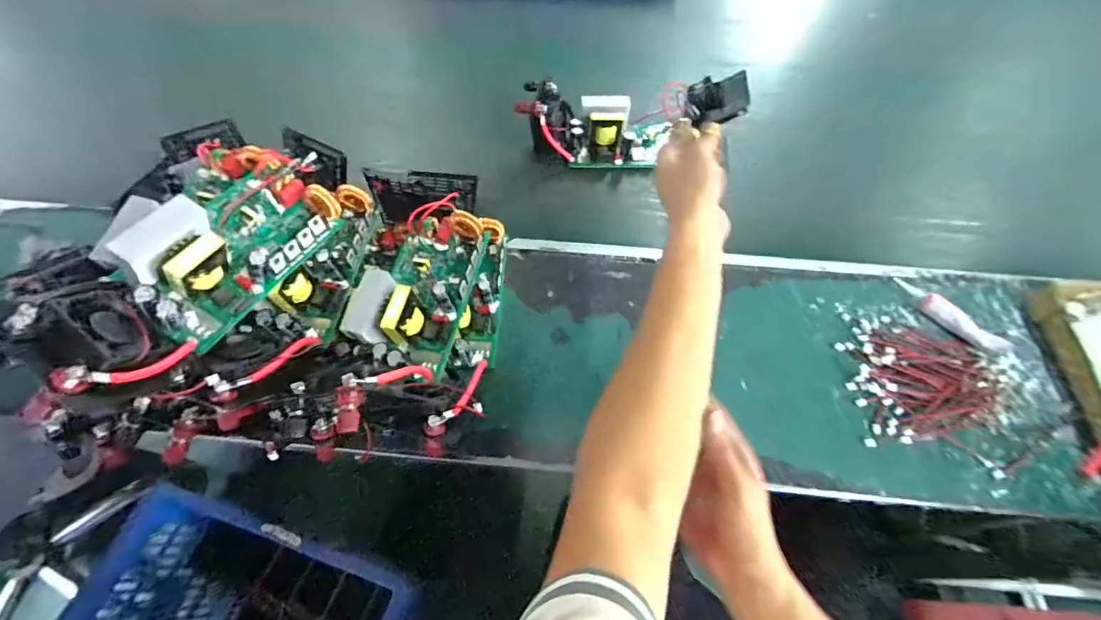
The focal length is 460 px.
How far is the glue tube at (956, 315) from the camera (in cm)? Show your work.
Opposite edges: (891, 277), (1004, 354)
True size ≈ 15.8 cm
Size in pixels = √((1004 - 891)² + (354 - 277)²) = 137 px
Depth = focal length · true size / size in pixels = 460 · 15.8 / 137 = 53.1 cm
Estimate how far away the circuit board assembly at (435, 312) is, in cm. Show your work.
Opposite edges: (471, 174), (431, 453)
True size ≈ 31.7 cm
Size in pixels = √((471 - 431)² + (453 - 174)²) = 282 px
Depth = focal length · true size / size in pixels = 460 · 31.7 / 282 = 51.7 cm
